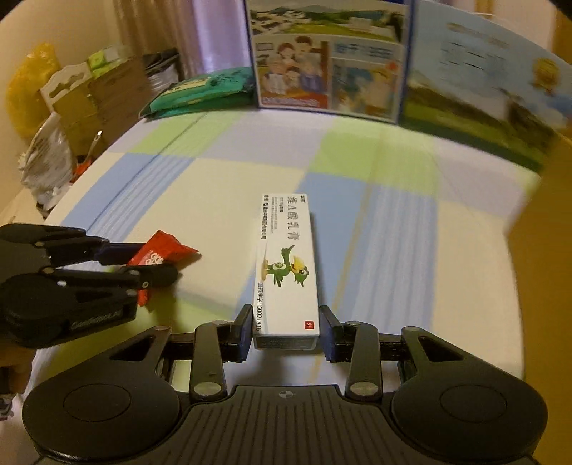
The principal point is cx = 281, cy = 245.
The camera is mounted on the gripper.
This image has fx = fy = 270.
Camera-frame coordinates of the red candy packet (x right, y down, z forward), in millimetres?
[-97, 3, 202]

